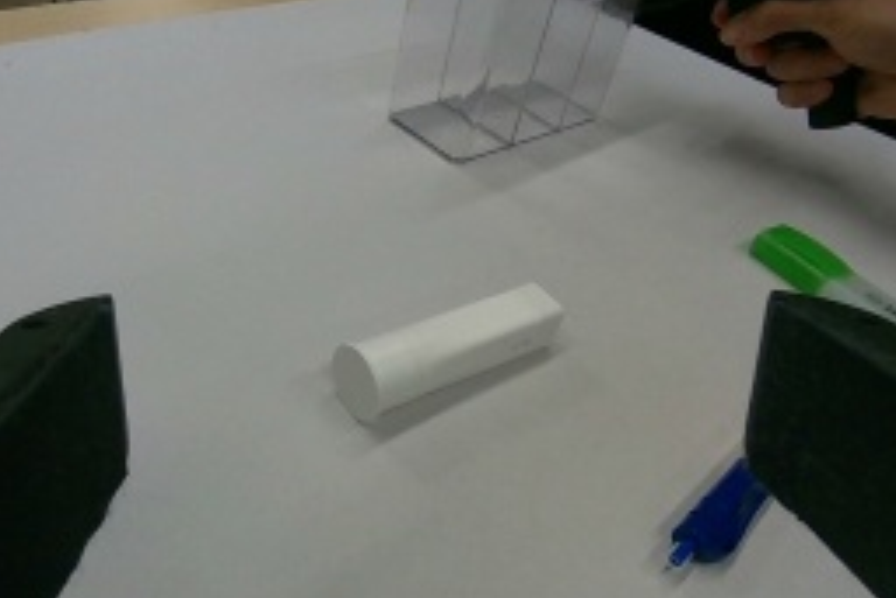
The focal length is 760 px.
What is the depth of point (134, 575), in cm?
20.0
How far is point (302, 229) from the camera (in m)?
0.33
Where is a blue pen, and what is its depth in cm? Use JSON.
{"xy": [708, 529], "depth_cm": 22.9}
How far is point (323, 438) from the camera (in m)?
0.24
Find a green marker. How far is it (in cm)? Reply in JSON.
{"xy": [789, 250], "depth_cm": 35.4}
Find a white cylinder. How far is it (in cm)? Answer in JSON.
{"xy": [390, 368], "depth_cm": 24.3}
